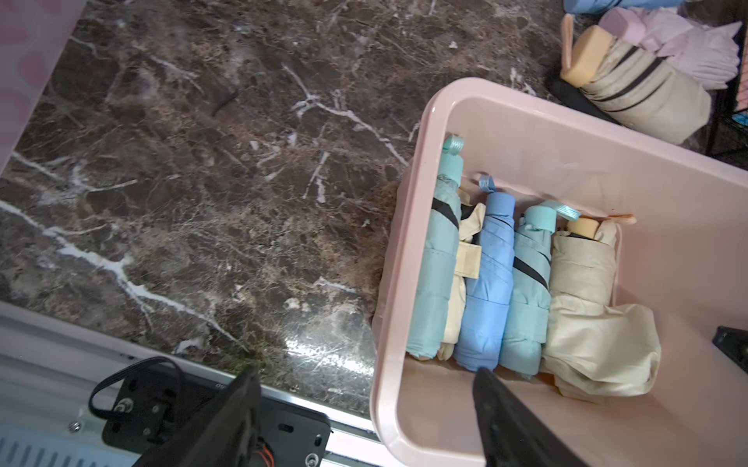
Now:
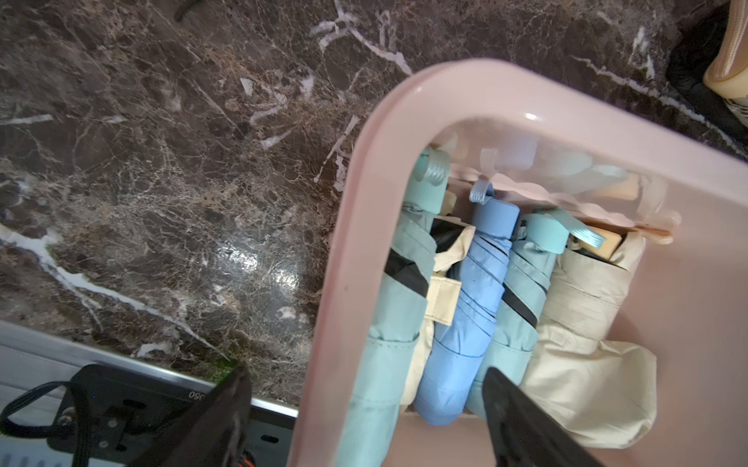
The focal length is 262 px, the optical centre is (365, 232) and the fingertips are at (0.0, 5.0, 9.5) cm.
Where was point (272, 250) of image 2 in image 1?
[277, 253]
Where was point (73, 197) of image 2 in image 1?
[144, 229]
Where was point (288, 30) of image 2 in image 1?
[278, 110]
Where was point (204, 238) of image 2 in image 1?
[228, 248]
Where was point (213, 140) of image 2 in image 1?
[234, 180]
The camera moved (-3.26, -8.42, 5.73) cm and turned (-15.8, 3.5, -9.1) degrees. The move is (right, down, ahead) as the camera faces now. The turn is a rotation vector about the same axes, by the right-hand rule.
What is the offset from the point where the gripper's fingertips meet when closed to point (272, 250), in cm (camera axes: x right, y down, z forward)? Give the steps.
Same point in image 1: (277, 253)
Lens distortion: small
Corrected for the turn = (277, 253) rotated by (15.8, -3.5, 9.1) degrees = (260, 164)
Shift in y = 164 − 250 = -86 px
Pixels from centre = 164 − 232 = -68 px
Depth = (focal length × move down − pixels from centre × move ahead) / shift = (262 × (-8.42) − (-68) × 5.73) / (-86) = (-2206.04 − (-389.64)) / (-86) = -1816.4 / (-86) = 21.1 cm
Right of the camera = (x − centre x) × depth / focal length = (272 − 365) × 21.1 / 262 = -7.5 cm
Down from the camera = (y − centre y) × depth / focal length = (250 − 232) × 21.1 / 262 = 1.4 cm
From the fingertips = (right, down, depth) − fingertips = (-7.5, 1.4, 21.1) − (0.0, 5.0, 9.5) = (-7.5, -3.6, 11.6) cm
Between the fingers? no
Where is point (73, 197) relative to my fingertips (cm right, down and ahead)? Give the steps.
Same point in image 1: (144, 229)
Lens distortion: small
Corrected for the turn = (144, 229) rotated by (15.8, -3.5, 9.1) degrees = (109, 111)
Shift in y = 111 − 197 = -86 px
Pixels from centre = 111 − 232 = -121 px
Depth = (focal length × move down − pixels from centre × move ahead) / shift = (262 × (-8.42) − (-121) × 5.73) / (-86) = (-2206.04 − (-693.33)) / (-86) = -1512.71 / (-86) = 17.6 cm
Right of the camera = (x − centre x) × depth / focal length = (73 − 365) × 17.6 / 262 = -19.6 cm
Down from the camera = (y − centre y) × depth / focal length = (197 − 232) × 17.6 / 262 = -2.4 cm
From the fingertips = (right, down, depth) − fingertips = (-19.6, -2.4, 17.6) − (0.0, 5.0, 9.5) = (-19.6, -7.4, 8.1) cm
Between the fingers? no
